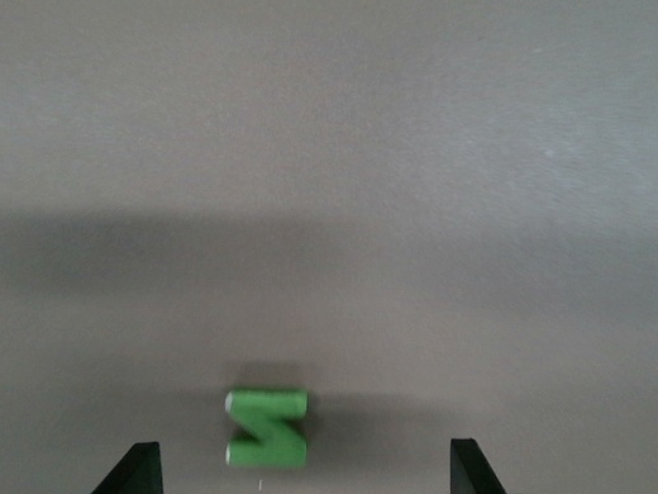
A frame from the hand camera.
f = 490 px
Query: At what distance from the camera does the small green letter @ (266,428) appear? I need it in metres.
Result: 0.185 m or so.
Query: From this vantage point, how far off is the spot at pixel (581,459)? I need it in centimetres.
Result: I'd say 18.9 cm.
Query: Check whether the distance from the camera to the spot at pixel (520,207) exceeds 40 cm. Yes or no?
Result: no
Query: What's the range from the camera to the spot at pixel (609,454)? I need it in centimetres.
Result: Around 18.9 cm.
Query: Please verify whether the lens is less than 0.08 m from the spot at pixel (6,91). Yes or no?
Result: no
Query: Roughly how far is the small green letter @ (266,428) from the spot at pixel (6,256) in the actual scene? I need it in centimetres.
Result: roughly 12.0 cm
